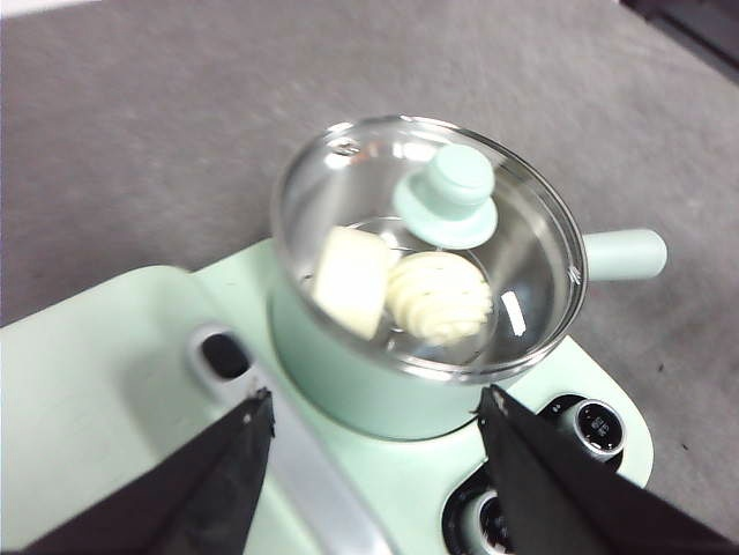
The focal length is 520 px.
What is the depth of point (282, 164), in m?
0.459
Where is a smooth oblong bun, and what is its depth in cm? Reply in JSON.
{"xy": [349, 279], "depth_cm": 26.1}
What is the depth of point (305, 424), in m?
0.210
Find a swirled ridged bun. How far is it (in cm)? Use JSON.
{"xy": [439, 296], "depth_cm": 27.0}
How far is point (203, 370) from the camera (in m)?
0.215
